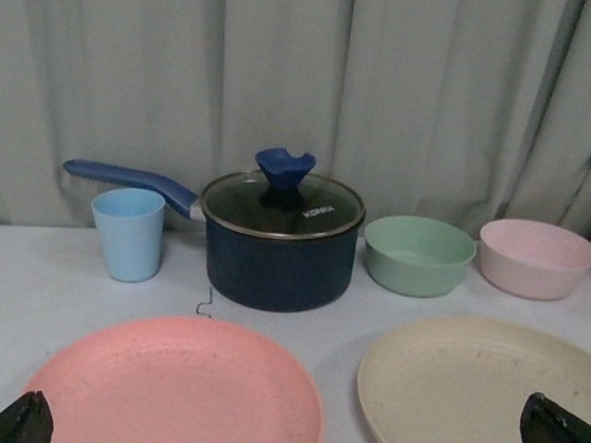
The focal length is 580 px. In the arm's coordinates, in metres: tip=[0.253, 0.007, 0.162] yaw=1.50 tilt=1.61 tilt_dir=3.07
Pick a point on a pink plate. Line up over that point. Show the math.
Pink plate: at (174, 427)
Going straight down, the gripper lands: below the picture
Offset right in the picture ≈ -0.035 m
Offset up in the picture ≈ 0.259 m
Picture right, in the arm's axes = (cos(yaw), sin(yaw)) = (cos(1.50), sin(1.50)) = (0.071, 0.997)
Picture up, in the arm's axes = (-sin(yaw), cos(yaw)) = (-0.997, 0.071)
Move = offset right · picture right + offset up · picture up = -0.035 · (0.071, 0.997) + 0.259 · (-0.997, 0.071) = (-0.261, -0.017) m
New position = tip + move = (0.253, 0.007) + (-0.261, -0.017) = (-0.008, -0.010) m
Length of the move = √((-0.261)² + (-0.017)²) = 0.262 m
Lined up already (within 0.02 m)? 0.262 ≥ 0.02, so no
